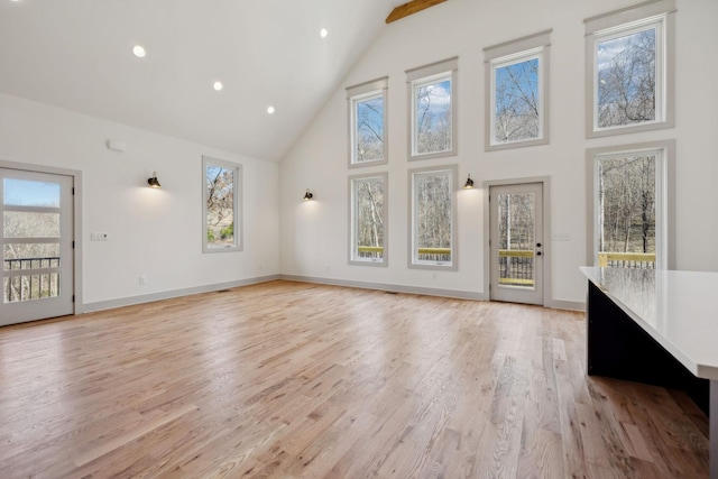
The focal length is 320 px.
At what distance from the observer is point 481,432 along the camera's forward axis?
179 cm

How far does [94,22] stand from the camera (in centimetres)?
372

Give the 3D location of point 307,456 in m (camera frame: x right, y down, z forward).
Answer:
(-0.25, 1.08, 1.61)

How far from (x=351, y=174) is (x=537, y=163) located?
134 inches

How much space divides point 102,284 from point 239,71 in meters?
3.92

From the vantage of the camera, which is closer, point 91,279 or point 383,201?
point 91,279

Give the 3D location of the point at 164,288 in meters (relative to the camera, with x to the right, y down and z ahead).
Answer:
(-3.35, 0.85, 5.57)

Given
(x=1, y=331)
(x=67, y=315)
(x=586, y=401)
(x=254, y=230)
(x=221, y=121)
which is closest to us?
(x=586, y=401)

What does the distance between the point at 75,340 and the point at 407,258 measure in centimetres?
478

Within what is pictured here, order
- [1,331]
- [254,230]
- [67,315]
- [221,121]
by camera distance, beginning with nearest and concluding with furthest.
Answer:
[1,331], [67,315], [221,121], [254,230]

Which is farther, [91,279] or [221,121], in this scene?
[221,121]

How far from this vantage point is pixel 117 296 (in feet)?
16.3

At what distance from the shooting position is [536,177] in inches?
194

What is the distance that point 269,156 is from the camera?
24.5 ft

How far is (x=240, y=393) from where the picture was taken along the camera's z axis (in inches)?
88.7

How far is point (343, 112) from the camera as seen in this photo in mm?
6871

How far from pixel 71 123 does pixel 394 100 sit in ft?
16.8

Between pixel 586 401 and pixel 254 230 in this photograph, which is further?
pixel 254 230

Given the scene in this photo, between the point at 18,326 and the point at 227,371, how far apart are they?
3400 mm

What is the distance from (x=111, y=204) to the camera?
489 cm

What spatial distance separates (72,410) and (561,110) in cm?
629

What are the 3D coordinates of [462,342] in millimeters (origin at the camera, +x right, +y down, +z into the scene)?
(1056, 1050, 3285)

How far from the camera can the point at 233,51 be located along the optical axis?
16.3ft
